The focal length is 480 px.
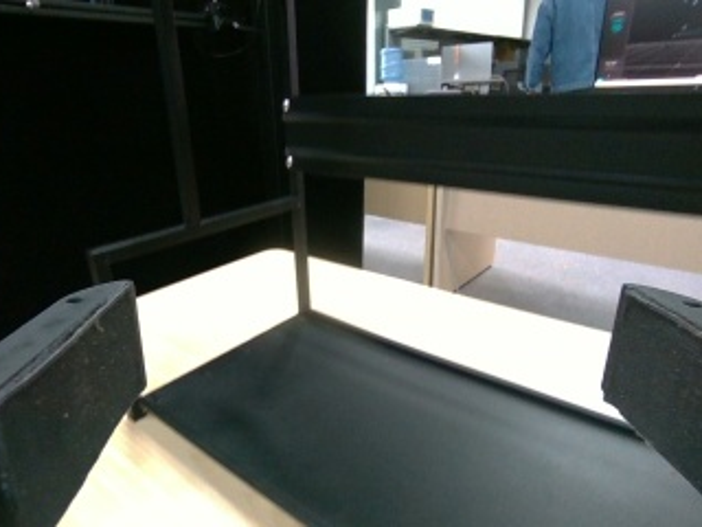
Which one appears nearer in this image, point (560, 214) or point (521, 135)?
point (521, 135)

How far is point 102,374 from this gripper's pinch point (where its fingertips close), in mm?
58

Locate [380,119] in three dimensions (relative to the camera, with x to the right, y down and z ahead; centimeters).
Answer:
(2.1, -10.5, 34.9)

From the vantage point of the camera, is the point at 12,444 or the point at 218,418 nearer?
the point at 12,444

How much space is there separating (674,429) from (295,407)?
30.0 cm

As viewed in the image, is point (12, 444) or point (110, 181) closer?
point (12, 444)

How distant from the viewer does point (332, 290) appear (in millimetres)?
573

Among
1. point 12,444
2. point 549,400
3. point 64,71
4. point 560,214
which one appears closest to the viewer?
point 12,444

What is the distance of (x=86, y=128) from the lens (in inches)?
47.92

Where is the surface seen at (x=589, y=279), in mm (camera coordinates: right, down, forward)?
(1032, 72, 2127)

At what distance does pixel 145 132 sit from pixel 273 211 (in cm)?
114.4

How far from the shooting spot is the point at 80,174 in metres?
1.228

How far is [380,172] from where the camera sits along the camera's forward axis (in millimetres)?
362

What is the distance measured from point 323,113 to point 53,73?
1.106 m

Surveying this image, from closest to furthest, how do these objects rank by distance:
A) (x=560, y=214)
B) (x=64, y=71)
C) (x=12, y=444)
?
(x=12, y=444), (x=64, y=71), (x=560, y=214)

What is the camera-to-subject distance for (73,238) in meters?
1.252

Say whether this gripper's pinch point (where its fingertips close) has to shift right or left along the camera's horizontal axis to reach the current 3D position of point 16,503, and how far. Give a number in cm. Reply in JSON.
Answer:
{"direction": "left", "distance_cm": 4.4}

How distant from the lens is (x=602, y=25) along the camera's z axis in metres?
1.745

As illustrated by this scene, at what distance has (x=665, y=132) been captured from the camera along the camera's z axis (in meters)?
0.252

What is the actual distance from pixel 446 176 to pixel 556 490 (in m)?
0.207

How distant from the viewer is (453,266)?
2.044m

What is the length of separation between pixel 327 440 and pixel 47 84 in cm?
123.2

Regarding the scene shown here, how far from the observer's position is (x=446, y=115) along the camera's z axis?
0.319m

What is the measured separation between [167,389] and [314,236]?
1.300 meters

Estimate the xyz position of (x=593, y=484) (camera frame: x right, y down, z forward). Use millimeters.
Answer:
(143, 130, 287)

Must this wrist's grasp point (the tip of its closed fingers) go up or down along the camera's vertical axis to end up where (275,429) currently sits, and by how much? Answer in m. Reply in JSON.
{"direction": "down", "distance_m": 0.109}

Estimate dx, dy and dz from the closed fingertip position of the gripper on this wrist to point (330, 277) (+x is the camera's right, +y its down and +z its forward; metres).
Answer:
(-0.031, 0.012, 0.500)
